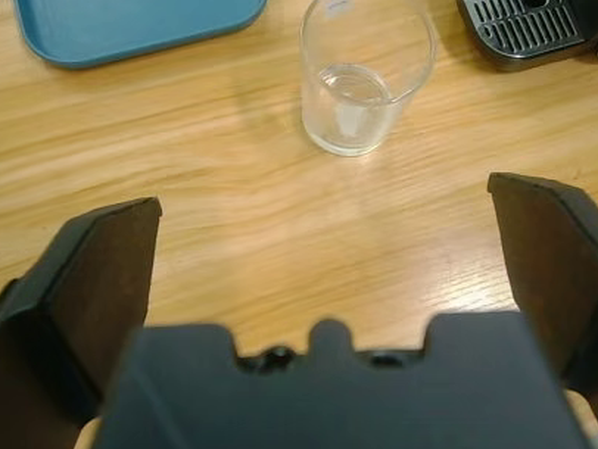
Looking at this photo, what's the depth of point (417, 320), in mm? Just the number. 280
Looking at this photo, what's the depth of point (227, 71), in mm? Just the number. 311
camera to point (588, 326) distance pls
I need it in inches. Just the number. 3
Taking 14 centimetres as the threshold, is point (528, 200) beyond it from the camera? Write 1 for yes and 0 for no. 0
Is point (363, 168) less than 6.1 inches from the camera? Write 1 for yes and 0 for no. 0
